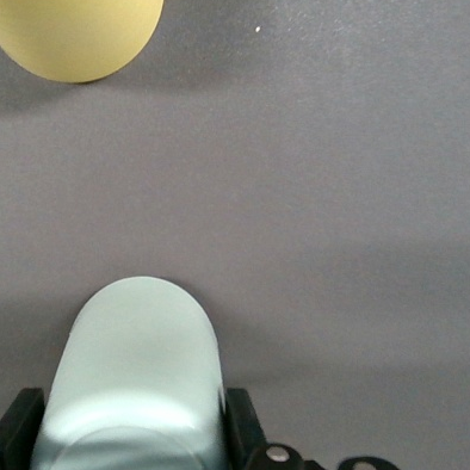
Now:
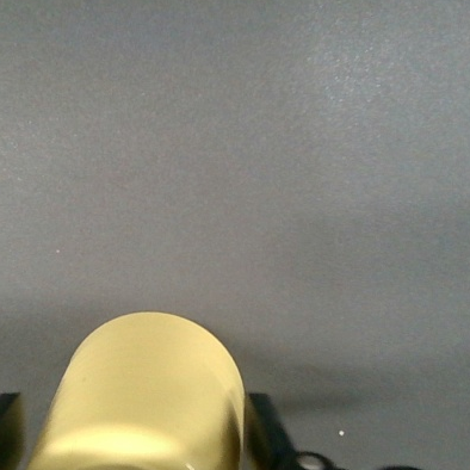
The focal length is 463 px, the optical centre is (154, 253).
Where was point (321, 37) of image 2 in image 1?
out of view
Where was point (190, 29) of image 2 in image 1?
out of view
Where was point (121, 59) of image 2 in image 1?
out of view
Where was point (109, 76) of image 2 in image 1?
out of view
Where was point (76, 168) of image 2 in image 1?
out of view
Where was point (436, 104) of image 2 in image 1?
out of view
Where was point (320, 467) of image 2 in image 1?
on the gripper
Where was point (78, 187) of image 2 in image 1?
out of view
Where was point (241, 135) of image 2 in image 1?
out of view
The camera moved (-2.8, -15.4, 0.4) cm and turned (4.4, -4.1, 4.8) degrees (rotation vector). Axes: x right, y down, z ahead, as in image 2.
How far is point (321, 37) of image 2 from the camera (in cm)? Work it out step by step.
In image 1: out of view, so can't triangulate
Depth ≈ 17.5 cm
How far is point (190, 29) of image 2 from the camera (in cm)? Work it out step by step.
In image 1: out of view, so can't triangulate
Depth ≈ 17.7 cm
